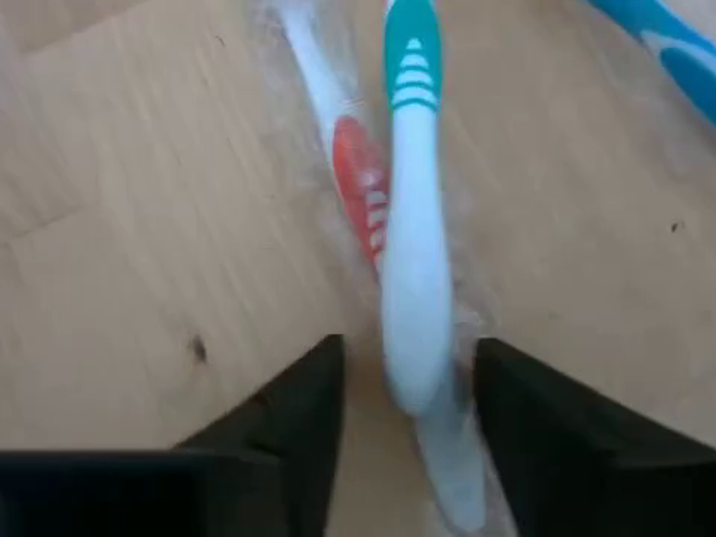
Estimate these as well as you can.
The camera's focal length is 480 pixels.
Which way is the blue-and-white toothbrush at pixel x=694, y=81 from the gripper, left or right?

right

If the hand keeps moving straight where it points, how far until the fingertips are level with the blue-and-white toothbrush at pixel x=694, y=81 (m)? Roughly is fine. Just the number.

0.03

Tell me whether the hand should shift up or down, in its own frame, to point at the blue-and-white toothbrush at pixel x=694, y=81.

up

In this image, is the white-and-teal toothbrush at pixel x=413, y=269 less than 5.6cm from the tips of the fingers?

yes

